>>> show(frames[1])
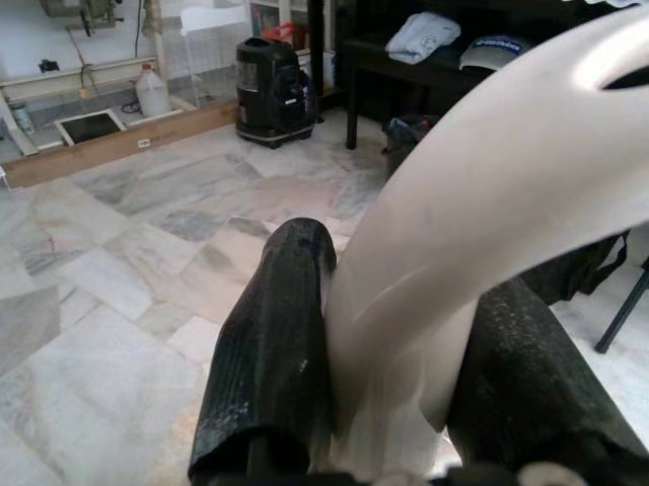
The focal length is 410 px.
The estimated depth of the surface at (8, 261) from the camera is 119.4 centimeters.
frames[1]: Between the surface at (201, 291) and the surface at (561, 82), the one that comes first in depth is the surface at (561, 82).
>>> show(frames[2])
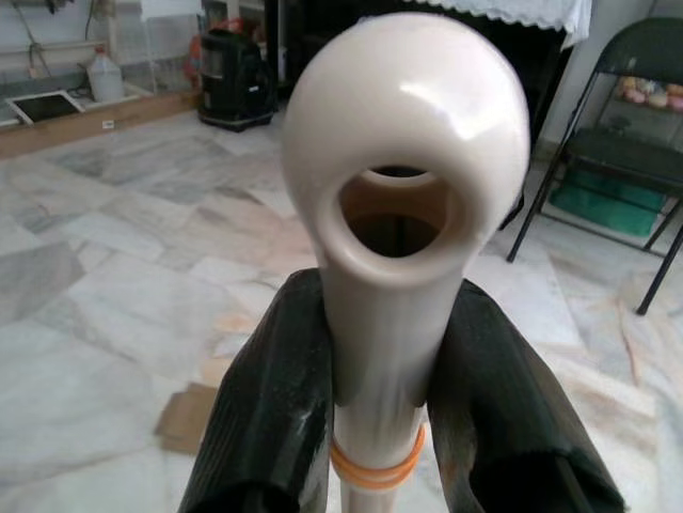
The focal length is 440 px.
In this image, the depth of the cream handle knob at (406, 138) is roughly 5.9 centimeters.
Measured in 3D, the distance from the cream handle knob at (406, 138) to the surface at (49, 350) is 118.7 centimeters.
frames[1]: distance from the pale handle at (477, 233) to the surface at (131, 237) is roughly 137.2 centimeters
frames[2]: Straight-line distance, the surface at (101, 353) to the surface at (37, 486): 28.3 centimeters.
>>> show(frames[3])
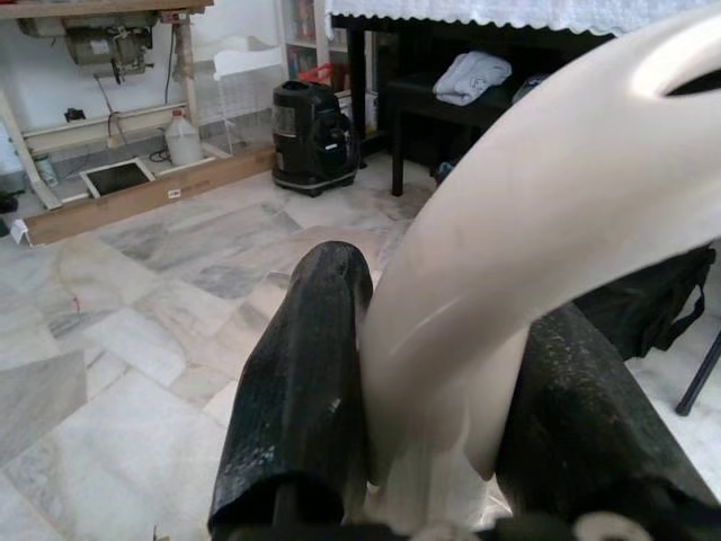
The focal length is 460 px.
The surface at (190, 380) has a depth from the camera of 105.4 centimeters.
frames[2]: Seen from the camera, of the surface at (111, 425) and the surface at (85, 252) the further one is the surface at (85, 252).
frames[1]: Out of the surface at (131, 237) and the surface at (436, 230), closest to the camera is the surface at (436, 230).
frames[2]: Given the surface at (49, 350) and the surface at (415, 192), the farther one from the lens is the surface at (49, 350).
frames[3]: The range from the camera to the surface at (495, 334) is 8.6 centimeters.
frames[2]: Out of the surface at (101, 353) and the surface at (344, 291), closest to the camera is the surface at (344, 291).
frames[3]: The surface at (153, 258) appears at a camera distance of 148.6 centimeters.
